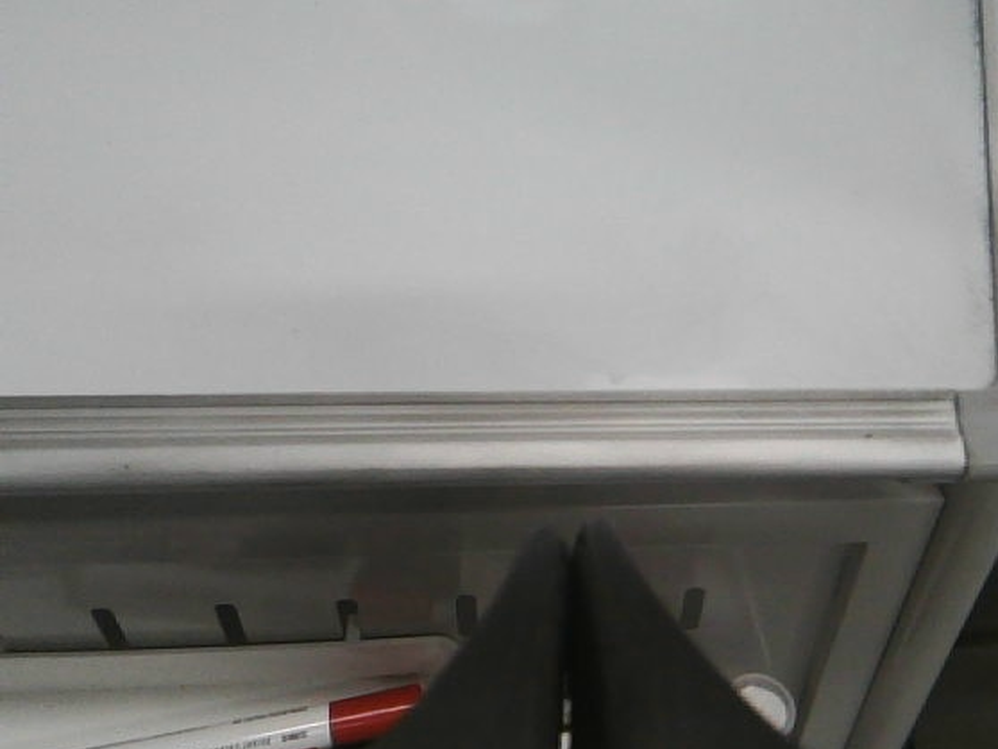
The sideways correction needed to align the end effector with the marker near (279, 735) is 10 centimetres to the left.
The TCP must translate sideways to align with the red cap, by 7 centimetres to the left.
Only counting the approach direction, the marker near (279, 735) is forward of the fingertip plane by 13 centimetres.
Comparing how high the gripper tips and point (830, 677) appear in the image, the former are higher.
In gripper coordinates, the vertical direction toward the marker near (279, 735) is down.
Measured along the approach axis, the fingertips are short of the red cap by 14 centimetres.
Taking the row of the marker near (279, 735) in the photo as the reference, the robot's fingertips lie above it.
